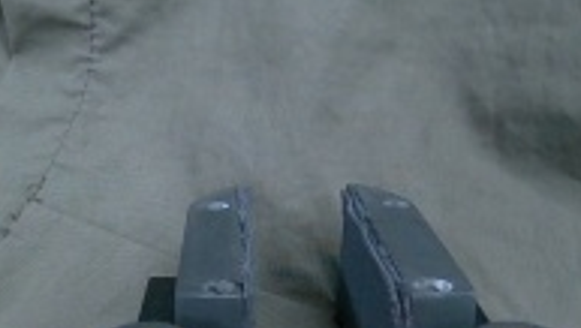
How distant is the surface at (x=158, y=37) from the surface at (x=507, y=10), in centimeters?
Looks like 7.8cm.

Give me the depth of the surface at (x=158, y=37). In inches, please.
Its depth is about 6.1in.

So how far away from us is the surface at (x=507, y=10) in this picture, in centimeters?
It's about 14.7cm away.

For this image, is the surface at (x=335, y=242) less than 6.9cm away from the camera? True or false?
False

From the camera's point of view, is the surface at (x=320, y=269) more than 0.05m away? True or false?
True

